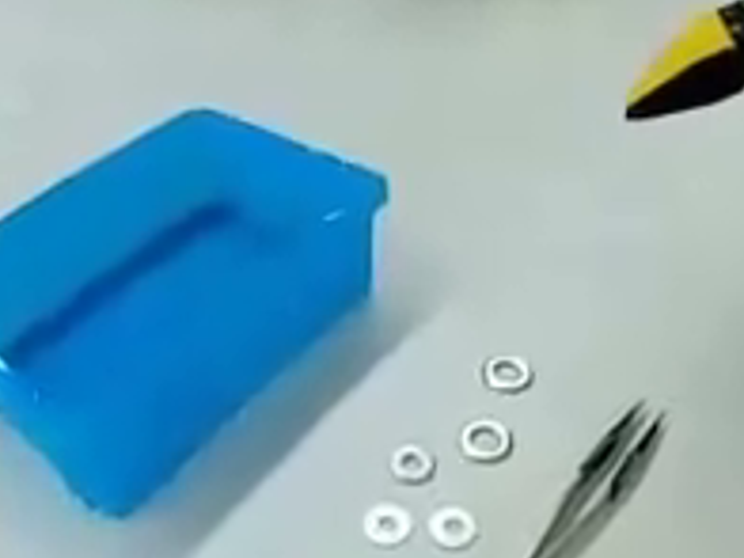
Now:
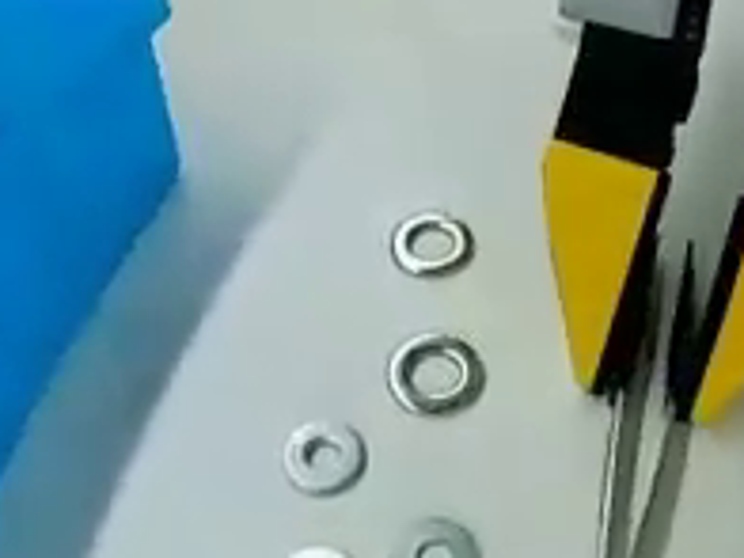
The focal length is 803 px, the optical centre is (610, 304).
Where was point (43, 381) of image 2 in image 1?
[263, 382]
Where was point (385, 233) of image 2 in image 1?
[482, 361]
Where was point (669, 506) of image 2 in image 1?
[586, 543]
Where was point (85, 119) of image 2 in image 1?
[328, 248]
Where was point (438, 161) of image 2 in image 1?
[530, 324]
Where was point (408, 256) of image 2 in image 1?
[492, 377]
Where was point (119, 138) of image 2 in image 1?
[342, 262]
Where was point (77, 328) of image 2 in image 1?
[290, 360]
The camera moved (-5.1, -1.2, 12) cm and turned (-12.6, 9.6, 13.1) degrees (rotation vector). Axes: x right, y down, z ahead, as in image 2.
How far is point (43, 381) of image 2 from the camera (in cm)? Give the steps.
Match in image 1: (263, 382)
Lens distortion: too large to triangulate
Depth by eye ≈ 14.2 cm
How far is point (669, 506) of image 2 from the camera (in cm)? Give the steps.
Match in image 1: (586, 543)
Lens distortion: small
Without the rotation = (586, 543) rotated by (12.6, -9.6, -13.1) degrees = (488, 377)
Shift in x = 488 - 669 = -181 px
Pixels from centre = 488 - 610 = -122 px
Depth = (focal length × move right - pixels from centre × move ahead) / shift = (803 × (-5.1) - (-122) × 12) / (-181) = (-4095.3 - (-1464)) / (-181) = -2631.3 / (-181) = 14.5 cm
